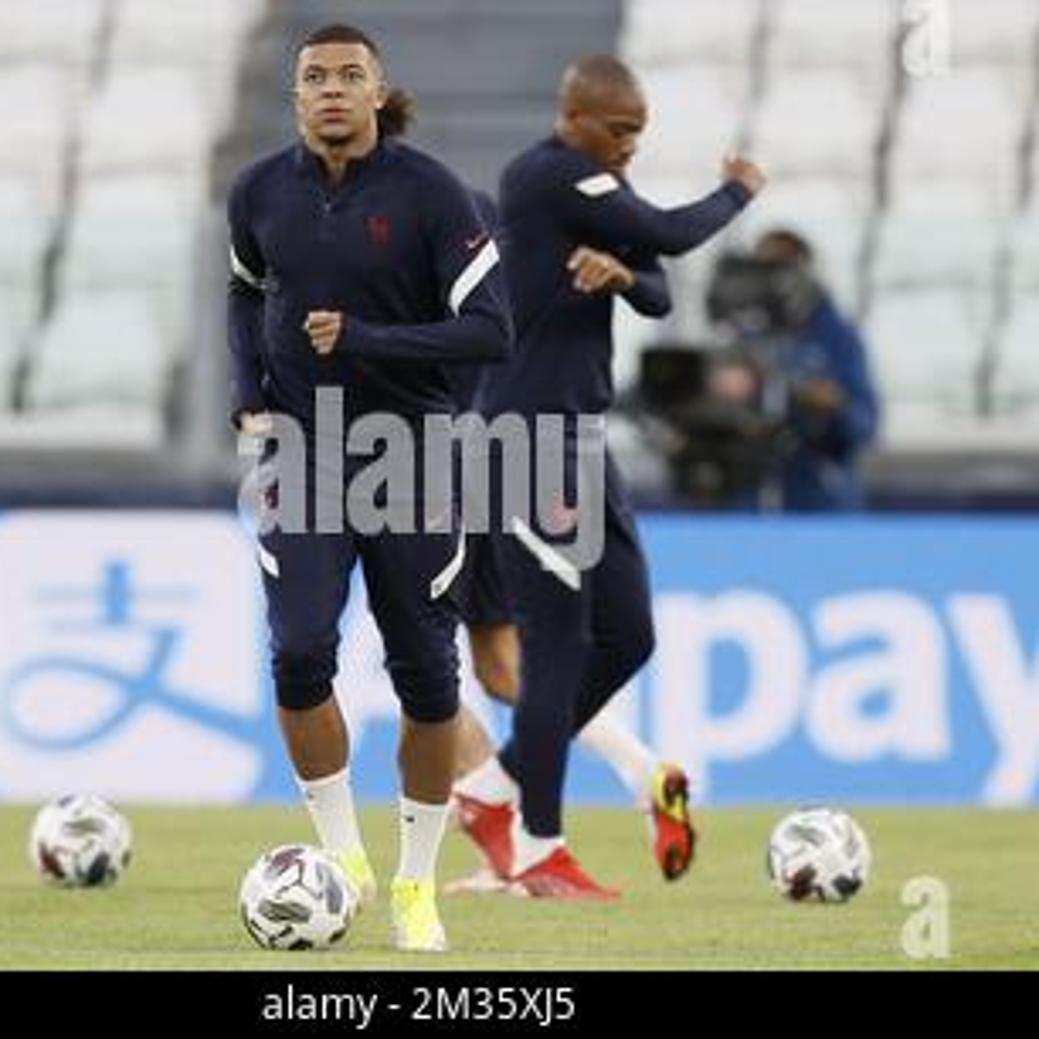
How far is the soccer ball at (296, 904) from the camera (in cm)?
1007.0
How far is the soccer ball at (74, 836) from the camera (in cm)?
1223.4
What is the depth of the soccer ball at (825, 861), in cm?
1178.9
